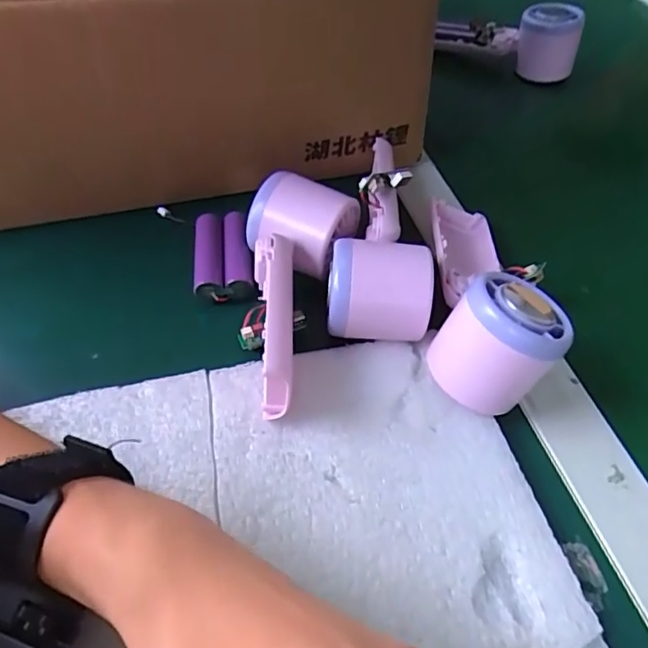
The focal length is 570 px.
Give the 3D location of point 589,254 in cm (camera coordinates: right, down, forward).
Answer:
(27.5, -7.2, 59.3)

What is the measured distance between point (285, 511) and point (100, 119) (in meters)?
0.270

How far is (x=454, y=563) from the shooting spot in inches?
9.94

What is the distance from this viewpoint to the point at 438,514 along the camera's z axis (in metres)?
0.264

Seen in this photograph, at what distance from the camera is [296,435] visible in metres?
0.289

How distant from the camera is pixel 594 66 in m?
1.033

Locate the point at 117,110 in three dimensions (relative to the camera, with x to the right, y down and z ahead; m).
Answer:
(-0.131, -0.136, 0.364)

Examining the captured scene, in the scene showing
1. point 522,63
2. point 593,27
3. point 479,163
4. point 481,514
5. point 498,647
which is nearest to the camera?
point 498,647

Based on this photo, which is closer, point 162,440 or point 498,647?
point 498,647

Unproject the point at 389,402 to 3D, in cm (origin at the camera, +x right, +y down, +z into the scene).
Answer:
(3.4, 4.1, 30.1)

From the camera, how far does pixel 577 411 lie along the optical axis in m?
0.318

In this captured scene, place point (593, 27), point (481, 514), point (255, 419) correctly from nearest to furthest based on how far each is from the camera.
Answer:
point (481, 514)
point (255, 419)
point (593, 27)

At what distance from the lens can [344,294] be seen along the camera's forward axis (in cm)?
32.3

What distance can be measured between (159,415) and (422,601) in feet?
0.498

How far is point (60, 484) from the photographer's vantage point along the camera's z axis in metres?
0.196

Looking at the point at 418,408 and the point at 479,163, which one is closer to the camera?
the point at 418,408

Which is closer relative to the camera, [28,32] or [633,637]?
[633,637]

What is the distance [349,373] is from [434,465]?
0.068 metres

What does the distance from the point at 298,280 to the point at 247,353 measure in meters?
0.065

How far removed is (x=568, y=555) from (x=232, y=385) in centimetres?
18.3

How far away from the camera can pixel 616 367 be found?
0.569 meters

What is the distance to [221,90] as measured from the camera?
373mm

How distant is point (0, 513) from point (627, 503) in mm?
275
